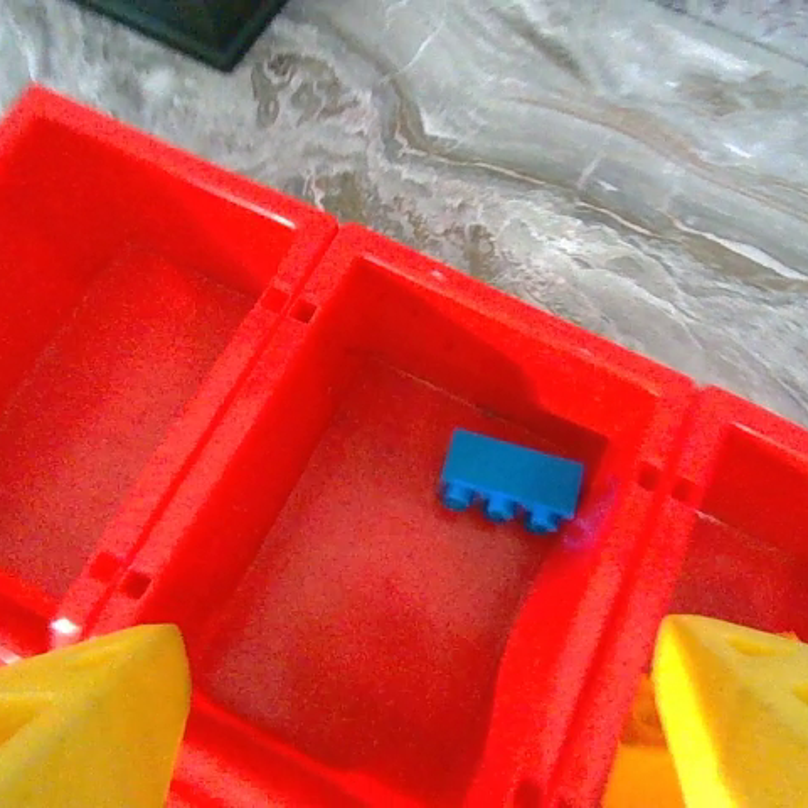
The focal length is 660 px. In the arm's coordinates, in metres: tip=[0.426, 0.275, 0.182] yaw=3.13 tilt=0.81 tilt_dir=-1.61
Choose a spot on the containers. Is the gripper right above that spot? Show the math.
Containers: at (325, 233)
Spot straight below the gripper: (408, 657)
Offset right in the image ≈ -0.025 m
Offset up in the image ≈ 0.125 m
Image right, in the arm's axes = (cos(yaw), sin(yaw)) = (cos(3.13), sin(3.13)) = (-1.000, 0.012)
Image up, in the arm's axes = (-sin(yaw), cos(yaw)) = (-0.012, -1.000)
Move = offset right · image right + offset up · image up = -0.025 · (-1.000, 0.012) + 0.125 · (-0.012, -1.000) = (0.024, -0.125) m
Target = tip + move = (0.426, 0.275) + (0.024, -0.125) = (0.450, 0.150) m
Length of the move = √(0.024² + (-0.125)²) = 0.127 m
Lined up (within 0.02 m)? 0.127 ≥ 0.02, so no
